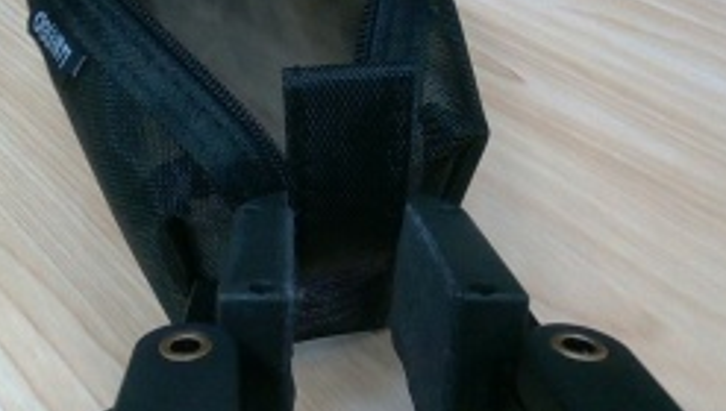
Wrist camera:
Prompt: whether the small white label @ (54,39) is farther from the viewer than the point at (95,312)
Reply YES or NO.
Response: NO.

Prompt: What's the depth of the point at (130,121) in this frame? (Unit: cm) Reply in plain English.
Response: The point at (130,121) lies at roughly 10.0 cm from the camera.

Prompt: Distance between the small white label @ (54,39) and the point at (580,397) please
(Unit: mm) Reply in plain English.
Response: Going straight from the small white label @ (54,39) to the point at (580,397) covers 106 mm.

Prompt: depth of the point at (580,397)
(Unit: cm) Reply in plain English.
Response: The point at (580,397) sits 6.6 cm from the camera.

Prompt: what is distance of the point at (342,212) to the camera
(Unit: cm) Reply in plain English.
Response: Looking through the camera, the point at (342,212) is about 10.0 cm away.

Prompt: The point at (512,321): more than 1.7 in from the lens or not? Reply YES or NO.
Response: YES.

